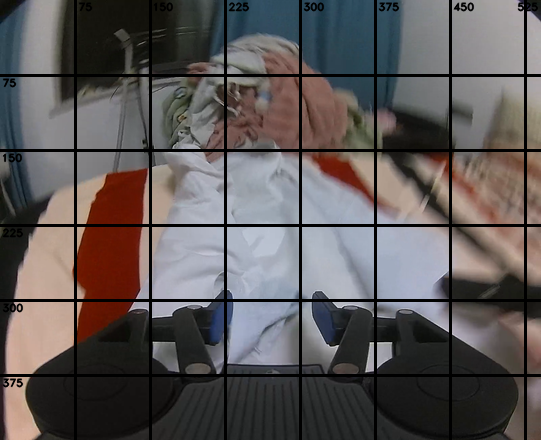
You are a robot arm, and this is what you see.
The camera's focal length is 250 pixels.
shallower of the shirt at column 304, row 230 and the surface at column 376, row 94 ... shirt at column 304, row 230
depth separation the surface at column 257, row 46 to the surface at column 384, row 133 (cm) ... 19.9
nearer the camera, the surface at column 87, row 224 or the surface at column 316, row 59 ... surface at column 87, row 224
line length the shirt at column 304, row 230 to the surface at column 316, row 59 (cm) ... 159.5
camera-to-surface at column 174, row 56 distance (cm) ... 115.1
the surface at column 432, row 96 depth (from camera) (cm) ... 134.5
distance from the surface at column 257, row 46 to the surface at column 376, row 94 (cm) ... 116.1
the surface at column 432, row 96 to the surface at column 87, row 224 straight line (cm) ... 202.4
